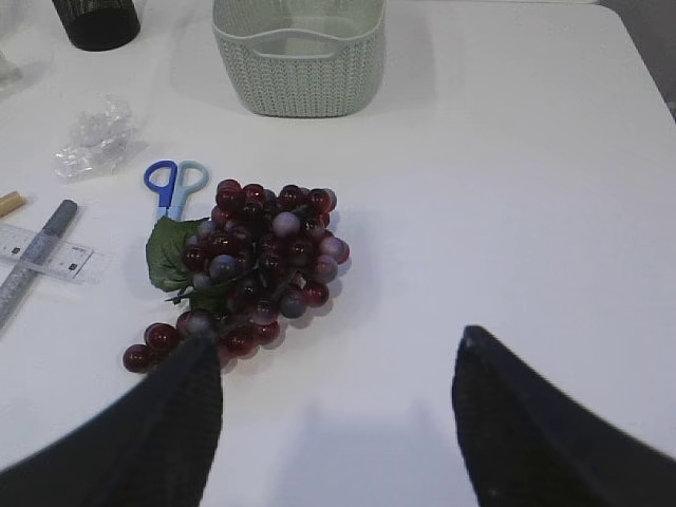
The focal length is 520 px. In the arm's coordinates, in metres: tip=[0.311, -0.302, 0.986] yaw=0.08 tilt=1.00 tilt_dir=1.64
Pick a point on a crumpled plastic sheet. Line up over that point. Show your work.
Crumpled plastic sheet: at (94, 136)
Where the gripper would land: (323, 483)
Error right in the picture ≈ -0.213 m
Error up in the picture ≈ 0.299 m
Picture right, in the arm's axes = (cos(yaw), sin(yaw)) = (cos(0.08), sin(0.08)) = (0.997, 0.080)
Picture up, in the arm's axes = (-sin(yaw), cos(yaw)) = (-0.080, 0.997)
Move = error right × picture right + error up × picture up = -0.213 × (0.997, 0.080) + 0.299 × (-0.080, 0.997) = (-0.236, 0.281) m
Goal = tip + move = (0.311, -0.302) + (-0.236, 0.281) = (0.075, -0.021) m
Length of the move = √((-0.236)² + 0.281²) = 0.367 m
Already lined up (within 0.02 m)? 0.367 ≥ 0.02, so no
